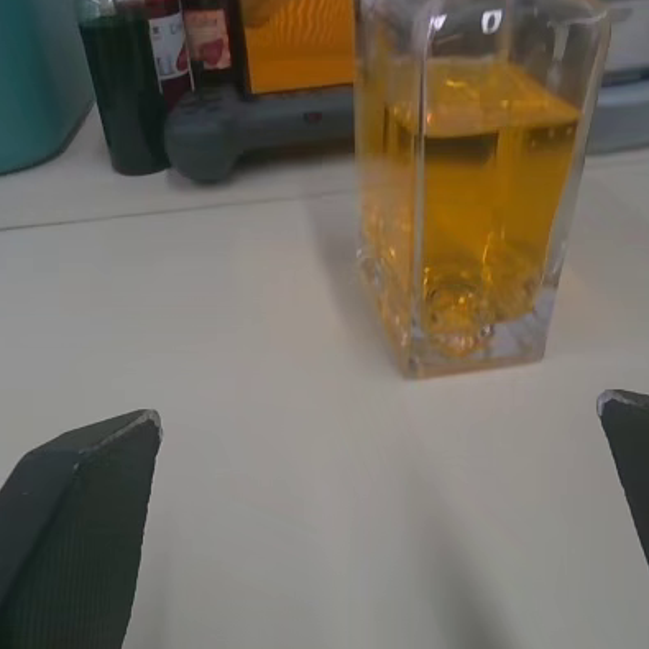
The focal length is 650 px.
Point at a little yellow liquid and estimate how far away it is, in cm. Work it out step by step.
Position in the image: (477, 174)
Edge pixels: (430, 345), (473, 59)
Size in pixels = √((473 - 430)² + (345 - 59)²) = 289 px
Physical size ≈ 8.9 cm
Depth = focal length × physical size / size in pixels = 650 × 8.9 / 289 = 20.0 cm
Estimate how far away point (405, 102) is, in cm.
18.5
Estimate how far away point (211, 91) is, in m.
0.38
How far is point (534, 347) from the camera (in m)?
0.22
